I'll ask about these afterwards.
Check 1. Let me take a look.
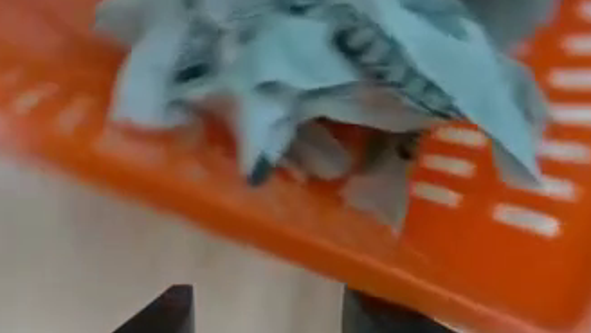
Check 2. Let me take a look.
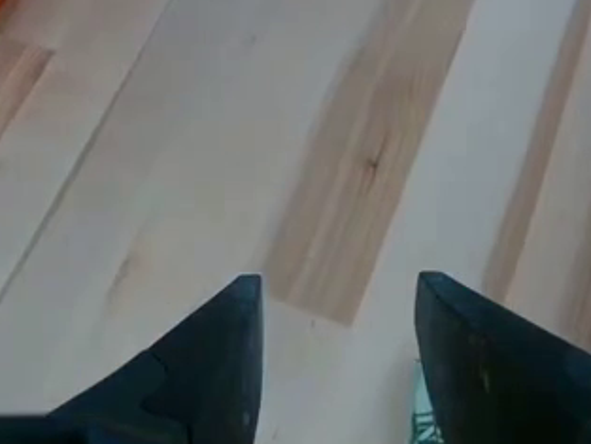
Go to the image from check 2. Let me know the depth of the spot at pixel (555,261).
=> Maybe 20.2 centimetres.
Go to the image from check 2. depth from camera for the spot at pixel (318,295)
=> It's about 21.4 centimetres away.
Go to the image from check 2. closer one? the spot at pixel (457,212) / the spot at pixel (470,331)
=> The spot at pixel (470,331) is closer.
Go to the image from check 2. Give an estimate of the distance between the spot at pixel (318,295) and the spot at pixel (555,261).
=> About 8.0 centimetres apart.
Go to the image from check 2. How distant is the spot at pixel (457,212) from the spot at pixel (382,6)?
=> It comes to 9.9 centimetres.
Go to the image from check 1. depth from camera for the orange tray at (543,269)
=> About 10.5 centimetres from the camera.
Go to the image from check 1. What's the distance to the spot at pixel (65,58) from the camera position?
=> About 12.3 centimetres.
